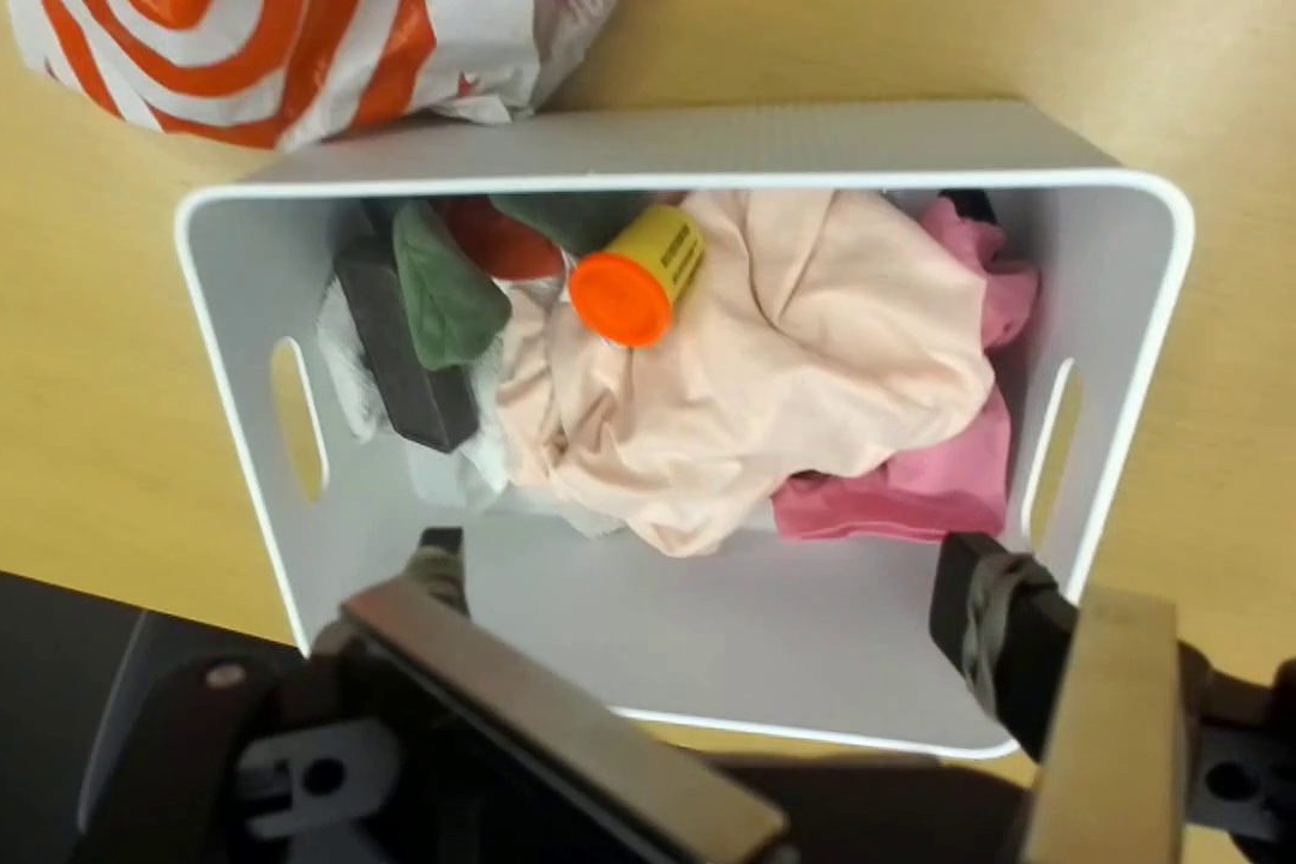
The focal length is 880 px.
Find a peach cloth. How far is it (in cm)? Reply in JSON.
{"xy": [813, 370], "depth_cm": 39.8}
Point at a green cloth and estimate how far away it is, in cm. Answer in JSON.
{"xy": [455, 301], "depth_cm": 39.8}
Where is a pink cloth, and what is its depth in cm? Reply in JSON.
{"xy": [935, 493], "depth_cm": 45.8}
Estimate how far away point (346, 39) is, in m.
0.404
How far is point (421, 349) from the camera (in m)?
0.425
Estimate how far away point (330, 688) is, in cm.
11.0
